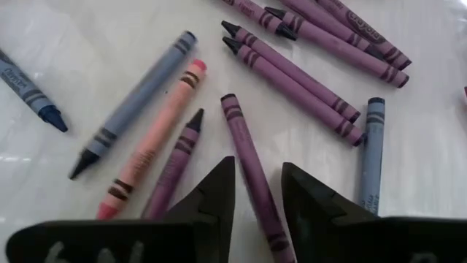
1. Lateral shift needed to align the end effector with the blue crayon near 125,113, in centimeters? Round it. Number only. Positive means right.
-6
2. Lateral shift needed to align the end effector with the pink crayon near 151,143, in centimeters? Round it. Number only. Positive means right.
-5
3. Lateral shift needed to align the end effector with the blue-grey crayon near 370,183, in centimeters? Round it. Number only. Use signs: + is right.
+5
